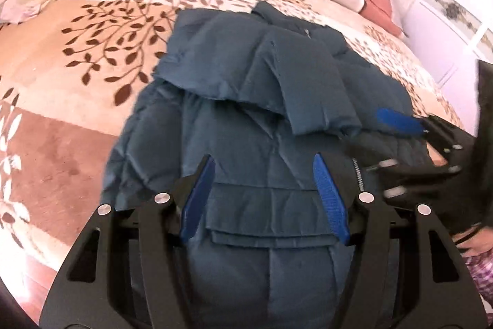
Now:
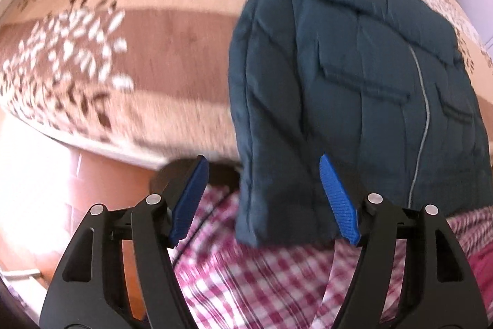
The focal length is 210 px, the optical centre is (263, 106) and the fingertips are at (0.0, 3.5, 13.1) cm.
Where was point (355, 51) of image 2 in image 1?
[263, 190]
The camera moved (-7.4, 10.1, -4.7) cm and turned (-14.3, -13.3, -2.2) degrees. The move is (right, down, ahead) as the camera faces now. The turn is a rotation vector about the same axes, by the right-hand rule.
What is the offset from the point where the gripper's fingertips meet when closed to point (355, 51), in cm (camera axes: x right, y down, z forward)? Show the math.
Match in image 1: (263, 190)
Lens distortion: too large to triangulate
Depth by eye ≈ 24.0 cm
Right of the camera ≈ 11.6 cm
Down from the camera ≈ -6.8 cm
Offset = (right, down, depth) - fingertips = (11.6, -6.8, 24.0) - (0.0, 3.5, 13.1) = (11.6, -10.3, 10.9) cm
Between the fingers? no
